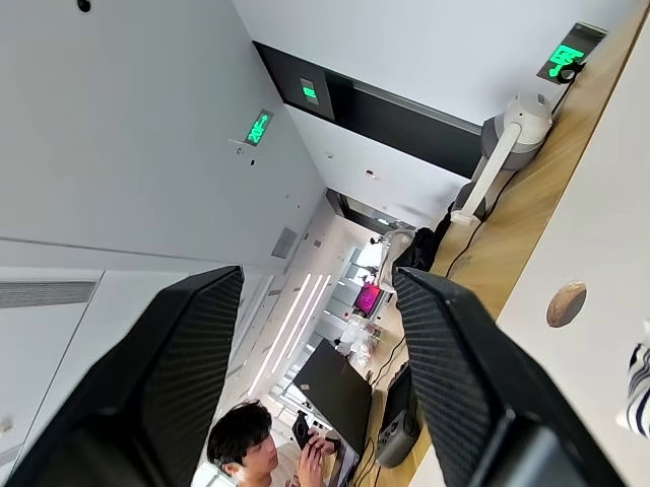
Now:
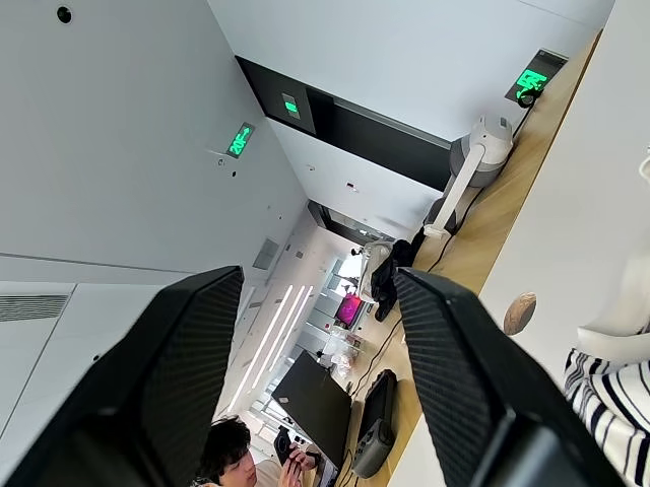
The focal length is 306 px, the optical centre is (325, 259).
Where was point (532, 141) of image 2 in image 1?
[574, 119]
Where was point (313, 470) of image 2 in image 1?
[332, 455]
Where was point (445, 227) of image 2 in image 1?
[474, 213]
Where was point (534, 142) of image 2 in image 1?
[577, 120]
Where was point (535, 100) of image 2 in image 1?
[576, 75]
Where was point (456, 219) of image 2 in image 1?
[486, 205]
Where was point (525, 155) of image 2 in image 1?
[566, 134]
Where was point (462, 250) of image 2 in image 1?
[493, 237]
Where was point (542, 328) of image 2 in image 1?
[595, 319]
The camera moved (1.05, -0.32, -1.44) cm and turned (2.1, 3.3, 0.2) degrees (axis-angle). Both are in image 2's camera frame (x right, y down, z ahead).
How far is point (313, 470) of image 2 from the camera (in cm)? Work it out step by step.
Same point in image 1: (332, 455)
Lens distortion: small
Corrected for the turn = (332, 455) rotated by (-2.1, -3.3, -0.2) degrees = (315, 471)
Parallax in x = 315 − 313 = 2 px, too small to triangulate
Estimated depth ≈ 95.4 cm
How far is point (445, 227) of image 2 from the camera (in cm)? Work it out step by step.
Same point in image 1: (474, 213)
Lens distortion: small
Corrected for the turn = (474, 213) rotated by (-2.1, -3.3, -0.2) degrees = (452, 225)
Parallax in x = 452 − 445 = 7 px, too small to triangulate
Estimated depth ≈ 73.4 cm
